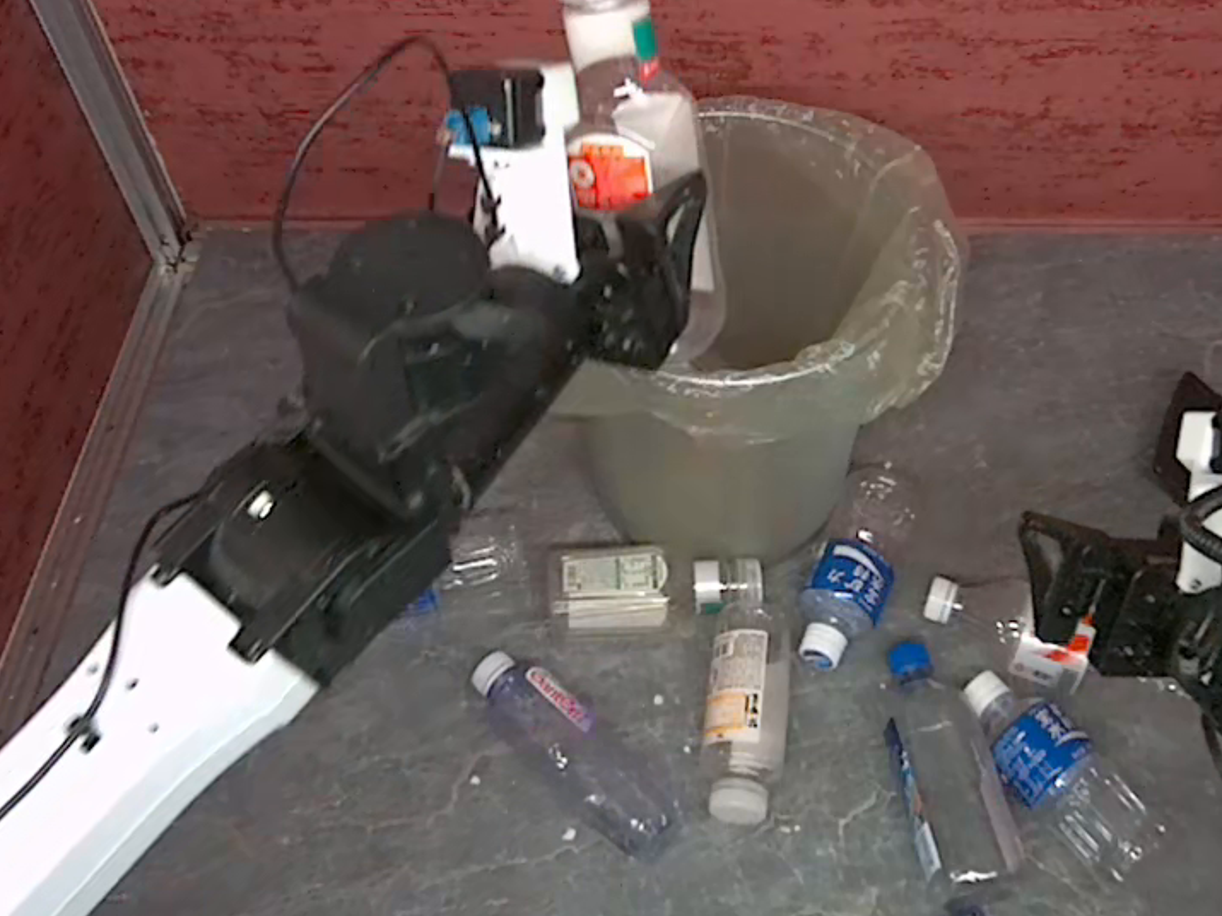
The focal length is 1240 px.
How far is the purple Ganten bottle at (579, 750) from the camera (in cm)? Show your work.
Edge pixels: (482, 653), (676, 846)
Real span ≈ 19.5 cm
Span in the image = √((676 − 482)² + (846 − 653)²) = 274 px
Distance from the camera = focal length × real span / span in the image = 1240 × 19.5 / 274 = 88.2 cm
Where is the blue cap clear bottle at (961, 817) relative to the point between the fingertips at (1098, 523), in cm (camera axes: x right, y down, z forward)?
-5.0, 22.6, 14.4
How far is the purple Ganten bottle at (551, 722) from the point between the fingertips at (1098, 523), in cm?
40.3
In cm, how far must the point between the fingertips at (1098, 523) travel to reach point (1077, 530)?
9.4
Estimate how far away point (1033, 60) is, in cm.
110.3
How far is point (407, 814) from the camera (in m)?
0.871
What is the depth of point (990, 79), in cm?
111.3
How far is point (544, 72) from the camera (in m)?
0.510
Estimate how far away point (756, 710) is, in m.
0.867
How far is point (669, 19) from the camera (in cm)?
107.1
